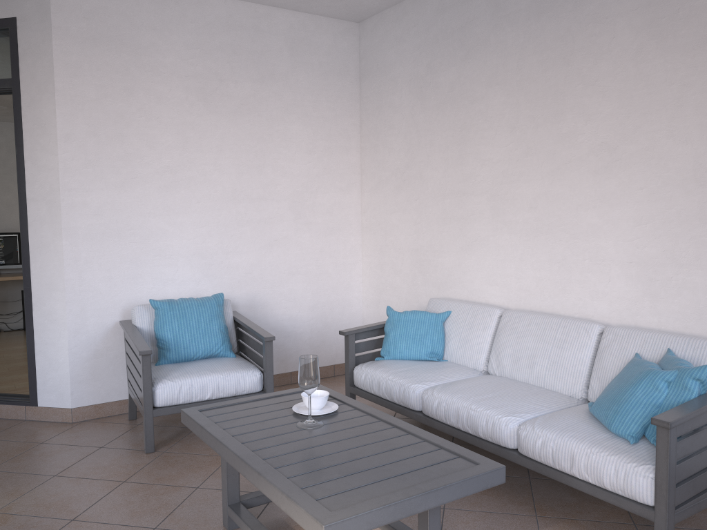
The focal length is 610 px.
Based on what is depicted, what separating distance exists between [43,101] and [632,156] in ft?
11.4

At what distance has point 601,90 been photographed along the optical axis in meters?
3.19

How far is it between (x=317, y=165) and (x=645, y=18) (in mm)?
2591

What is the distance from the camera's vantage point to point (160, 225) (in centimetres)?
424

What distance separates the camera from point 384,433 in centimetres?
240

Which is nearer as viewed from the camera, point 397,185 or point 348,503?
point 348,503

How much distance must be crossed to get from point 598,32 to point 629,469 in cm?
219

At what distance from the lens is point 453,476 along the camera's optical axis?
6.49ft

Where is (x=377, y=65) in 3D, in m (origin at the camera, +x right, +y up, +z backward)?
(0.19, 1.57, -4.83)

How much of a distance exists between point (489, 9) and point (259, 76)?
1736mm

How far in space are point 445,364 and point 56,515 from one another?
2.19m

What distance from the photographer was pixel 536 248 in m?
3.60

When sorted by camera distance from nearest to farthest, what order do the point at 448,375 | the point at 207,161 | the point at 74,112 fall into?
the point at 448,375
the point at 74,112
the point at 207,161

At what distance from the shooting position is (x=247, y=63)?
4.51 meters

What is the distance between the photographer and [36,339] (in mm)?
4002

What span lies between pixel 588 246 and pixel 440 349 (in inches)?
43.0

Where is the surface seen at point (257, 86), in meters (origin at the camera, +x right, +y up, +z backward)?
(-0.71, 1.33, -4.57)

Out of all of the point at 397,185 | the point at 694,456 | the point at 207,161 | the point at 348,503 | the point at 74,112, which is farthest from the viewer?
the point at 397,185

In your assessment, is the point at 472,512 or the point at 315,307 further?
the point at 315,307

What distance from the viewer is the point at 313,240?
4.90m

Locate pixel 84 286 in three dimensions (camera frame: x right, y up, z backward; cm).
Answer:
(-175, -14, -399)

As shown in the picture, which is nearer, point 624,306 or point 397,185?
point 624,306

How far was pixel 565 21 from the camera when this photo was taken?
11.0 ft
